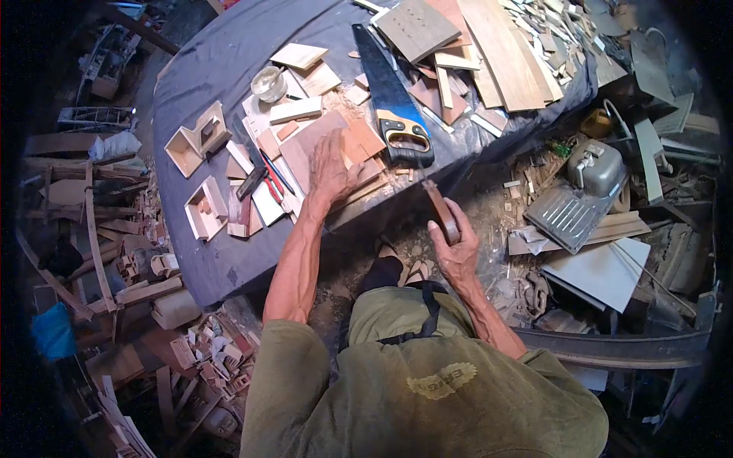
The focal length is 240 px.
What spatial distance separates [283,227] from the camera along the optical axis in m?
0.535

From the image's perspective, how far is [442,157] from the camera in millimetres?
508

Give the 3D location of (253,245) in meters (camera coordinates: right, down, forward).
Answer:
(-0.310, 0.047, 0.542)

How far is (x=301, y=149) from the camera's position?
48.8 cm

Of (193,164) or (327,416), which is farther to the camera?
(193,164)

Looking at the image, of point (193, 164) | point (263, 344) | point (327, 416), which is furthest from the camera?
point (193, 164)

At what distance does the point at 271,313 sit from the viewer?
0.977 feet

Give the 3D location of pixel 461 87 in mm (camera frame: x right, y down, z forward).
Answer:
(215, -347, 480)

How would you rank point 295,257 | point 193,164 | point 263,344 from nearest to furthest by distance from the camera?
point 263,344, point 295,257, point 193,164

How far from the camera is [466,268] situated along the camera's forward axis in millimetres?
351

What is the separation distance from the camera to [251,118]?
518 millimetres

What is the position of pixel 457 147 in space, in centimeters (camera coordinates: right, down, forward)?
(19.4, -18.6, 50.3)

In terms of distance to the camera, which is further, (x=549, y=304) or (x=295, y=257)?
(x=549, y=304)

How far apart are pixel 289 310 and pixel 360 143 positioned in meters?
0.346

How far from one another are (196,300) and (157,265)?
1.418 meters

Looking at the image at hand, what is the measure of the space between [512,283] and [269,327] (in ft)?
4.627

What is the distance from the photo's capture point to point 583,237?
83.4 cm

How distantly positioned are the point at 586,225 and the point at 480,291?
1.055 metres

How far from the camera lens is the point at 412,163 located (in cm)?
50.3

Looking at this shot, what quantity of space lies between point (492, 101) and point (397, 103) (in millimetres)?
246

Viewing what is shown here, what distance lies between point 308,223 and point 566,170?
1623 millimetres

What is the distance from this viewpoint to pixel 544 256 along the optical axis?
1.139 m
